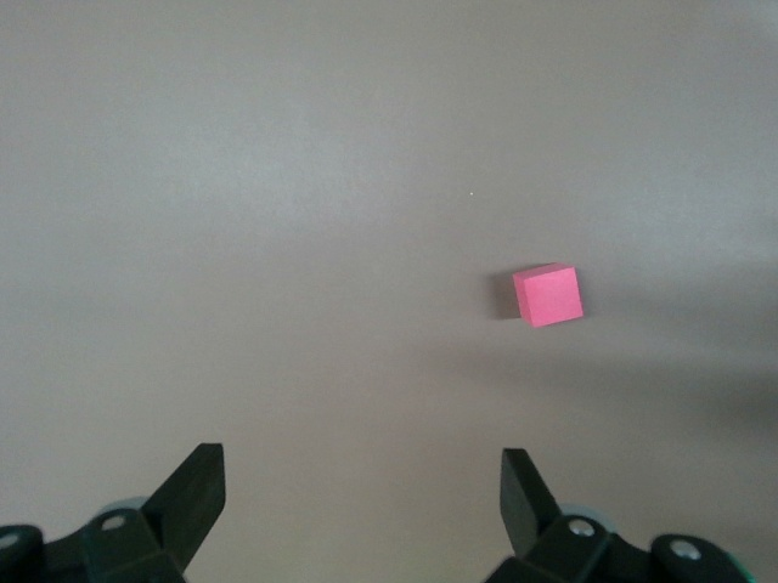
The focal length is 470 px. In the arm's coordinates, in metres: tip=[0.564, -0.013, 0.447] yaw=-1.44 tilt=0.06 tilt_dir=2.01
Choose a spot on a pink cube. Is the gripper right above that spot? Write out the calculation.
Pink cube: at (547, 290)
Where the gripper would land: (404, 308)
Offset right in the picture ≈ 0.167 m
Offset up in the picture ≈ 0.025 m
Picture right, in the arm's axes = (cos(yaw), sin(yaw)) = (cos(-1.44), sin(-1.44)) = (0.130, -0.991)
Picture up, in the arm's axes = (-sin(yaw), cos(yaw)) = (0.991, 0.130)
Move = offset right × picture right + offset up × picture up = 0.167 × (0.130, -0.991) + 0.025 × (0.991, 0.130) = (0.046, -0.162) m
Target = tip + move = (0.564, -0.013) + (0.046, -0.162) = (0.610, -0.175) m
Length of the move = √(0.046² + (-0.162)²) = 0.168 m
Lined up (within 0.02 m)? 0.168 ≥ 0.02, so no
